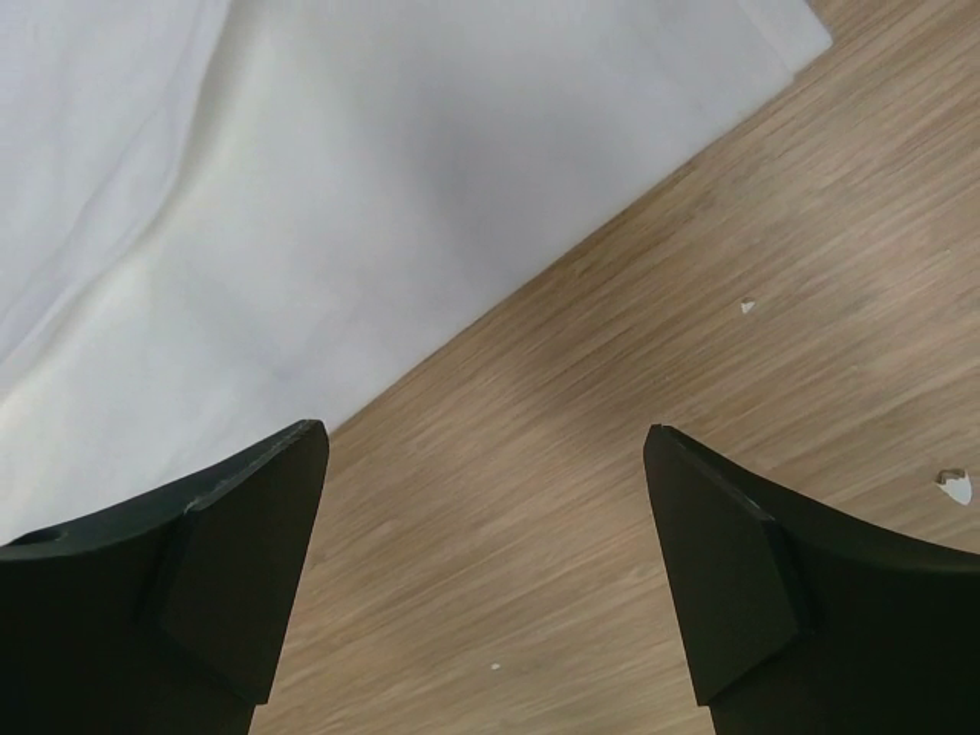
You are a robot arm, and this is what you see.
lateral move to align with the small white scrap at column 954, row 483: Right: 6.0 inches
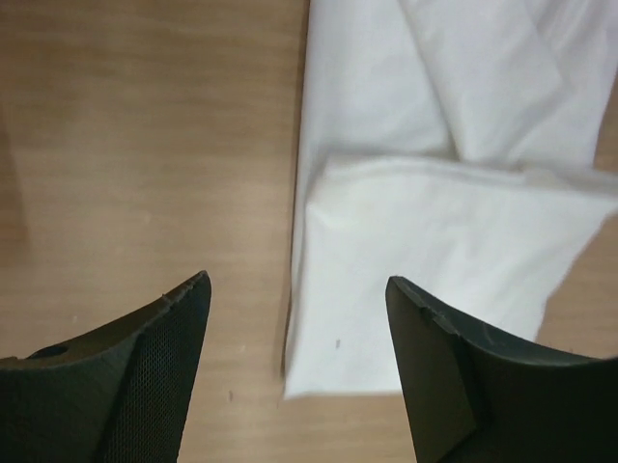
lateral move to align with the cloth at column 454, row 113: Right: 3.8 inches
